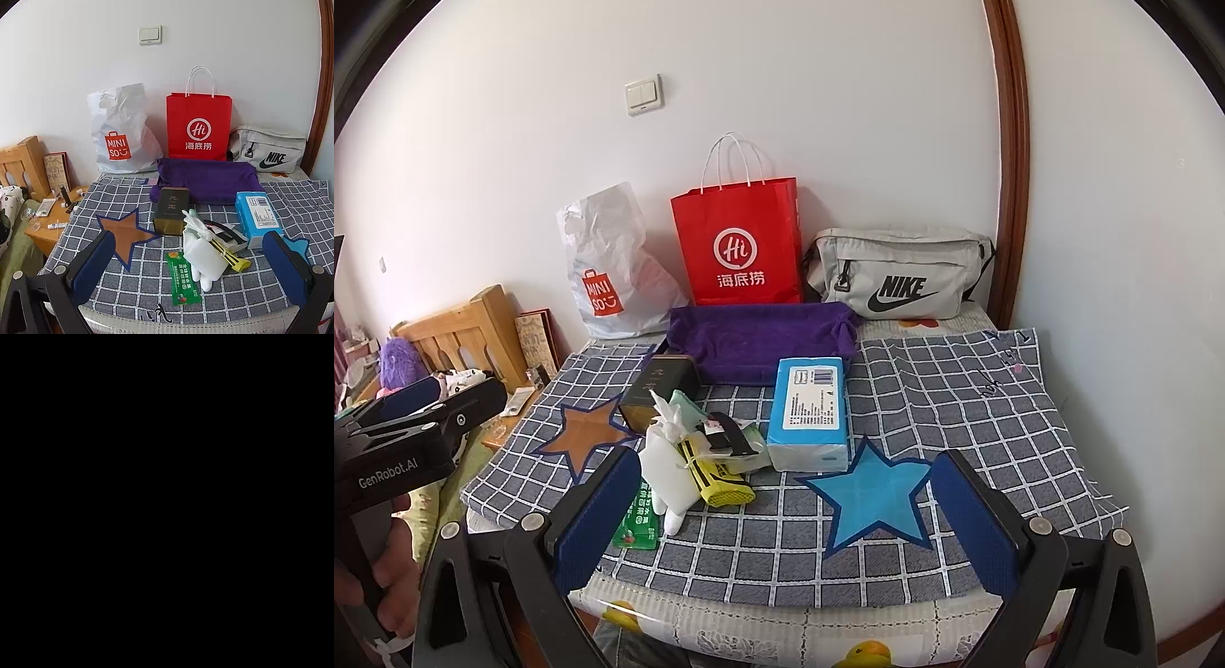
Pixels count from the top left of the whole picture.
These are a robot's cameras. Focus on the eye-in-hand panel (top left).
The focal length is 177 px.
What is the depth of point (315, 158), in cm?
76.1
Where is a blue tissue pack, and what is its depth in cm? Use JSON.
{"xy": [257, 216], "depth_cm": 40.7}
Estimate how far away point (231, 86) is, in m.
0.630
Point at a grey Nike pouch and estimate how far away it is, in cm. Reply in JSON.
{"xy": [271, 152], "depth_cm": 64.1}
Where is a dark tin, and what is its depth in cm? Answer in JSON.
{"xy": [171, 210], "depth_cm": 40.9}
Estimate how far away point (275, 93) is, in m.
0.644
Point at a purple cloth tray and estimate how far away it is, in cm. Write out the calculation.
Position in the image: (209, 180)
Edge pixels: (158, 180), (259, 183)
Apparent span = √((259 - 158)² + (183 - 180)²) = 101 px
Physical span ≈ 34.6 cm
Distance = focal length × physical span / apparent span = 177 × 34.6 / 101 = 60.6 cm
